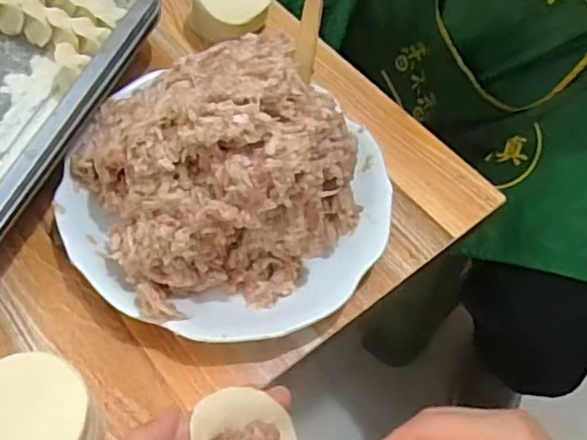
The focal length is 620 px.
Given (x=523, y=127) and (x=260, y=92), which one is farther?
(x=523, y=127)

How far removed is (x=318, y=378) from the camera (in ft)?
3.65

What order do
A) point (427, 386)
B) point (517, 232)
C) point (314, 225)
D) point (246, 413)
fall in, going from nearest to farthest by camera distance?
point (246, 413) < point (314, 225) < point (517, 232) < point (427, 386)

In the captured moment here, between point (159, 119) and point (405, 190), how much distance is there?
7.93 inches

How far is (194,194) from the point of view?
345 mm

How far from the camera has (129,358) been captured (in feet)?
1.21

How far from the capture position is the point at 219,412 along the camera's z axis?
0.32 m

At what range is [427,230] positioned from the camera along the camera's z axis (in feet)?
1.48

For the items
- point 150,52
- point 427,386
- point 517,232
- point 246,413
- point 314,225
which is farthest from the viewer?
point 427,386

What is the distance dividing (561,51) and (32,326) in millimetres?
579

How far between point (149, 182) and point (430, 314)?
81.8 centimetres

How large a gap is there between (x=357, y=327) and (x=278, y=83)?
32.48 inches

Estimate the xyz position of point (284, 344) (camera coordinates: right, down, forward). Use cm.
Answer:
(-0.6, 7.8, 38.7)

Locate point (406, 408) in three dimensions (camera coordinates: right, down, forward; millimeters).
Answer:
(197, 332, 1104)

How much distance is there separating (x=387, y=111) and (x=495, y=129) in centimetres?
24.5

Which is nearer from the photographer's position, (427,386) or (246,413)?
(246,413)

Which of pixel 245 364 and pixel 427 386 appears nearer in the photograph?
pixel 245 364

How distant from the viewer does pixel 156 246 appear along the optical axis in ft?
1.13

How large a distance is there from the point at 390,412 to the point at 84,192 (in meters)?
0.85

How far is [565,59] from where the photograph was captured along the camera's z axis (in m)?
0.66

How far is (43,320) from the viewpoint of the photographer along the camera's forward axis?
376 mm

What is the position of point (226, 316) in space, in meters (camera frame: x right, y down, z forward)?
(-0.041, 0.059, 0.375)

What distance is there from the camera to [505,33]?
2.238 ft
